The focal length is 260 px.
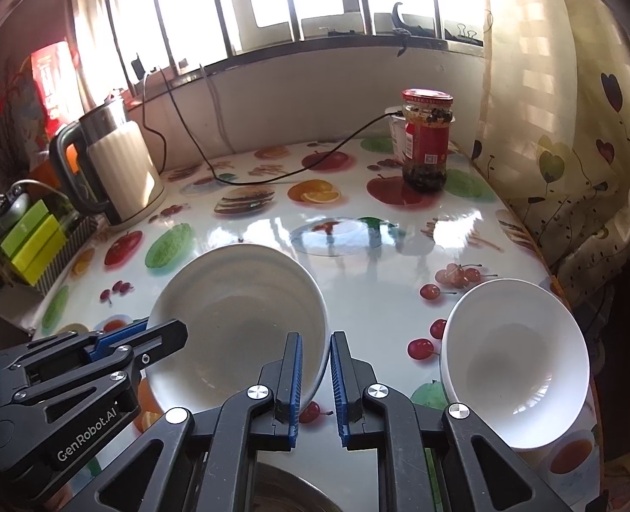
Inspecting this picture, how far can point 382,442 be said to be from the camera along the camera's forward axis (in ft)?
0.202

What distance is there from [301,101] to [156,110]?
13.79 inches

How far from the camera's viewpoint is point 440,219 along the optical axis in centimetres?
29.2

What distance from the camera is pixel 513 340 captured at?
141 mm

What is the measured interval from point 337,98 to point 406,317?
0.452 meters

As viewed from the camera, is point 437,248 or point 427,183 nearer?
point 437,248

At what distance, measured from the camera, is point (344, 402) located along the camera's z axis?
2.81 inches

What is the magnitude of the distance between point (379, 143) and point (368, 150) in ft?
0.143

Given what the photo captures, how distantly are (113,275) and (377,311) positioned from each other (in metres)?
0.369

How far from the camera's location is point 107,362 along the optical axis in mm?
82

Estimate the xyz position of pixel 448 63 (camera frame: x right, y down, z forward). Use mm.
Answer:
(266, -390, 374)

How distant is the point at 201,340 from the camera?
0.496 ft

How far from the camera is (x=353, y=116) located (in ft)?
1.595

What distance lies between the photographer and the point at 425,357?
0.585 ft

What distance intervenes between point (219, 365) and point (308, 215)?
22.6 cm

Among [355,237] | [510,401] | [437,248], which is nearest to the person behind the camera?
[510,401]

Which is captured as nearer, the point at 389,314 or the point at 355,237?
the point at 389,314

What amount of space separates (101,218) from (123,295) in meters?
0.374

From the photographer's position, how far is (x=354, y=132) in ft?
1.675

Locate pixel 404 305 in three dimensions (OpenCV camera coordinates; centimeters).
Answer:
(7.7, 4.2, 21.6)

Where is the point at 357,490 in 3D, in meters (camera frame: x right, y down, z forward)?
(0.028, 0.148, 0.117)

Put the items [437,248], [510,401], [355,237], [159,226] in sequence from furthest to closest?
1. [159,226]
2. [355,237]
3. [437,248]
4. [510,401]

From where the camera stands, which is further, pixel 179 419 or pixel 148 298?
pixel 148 298
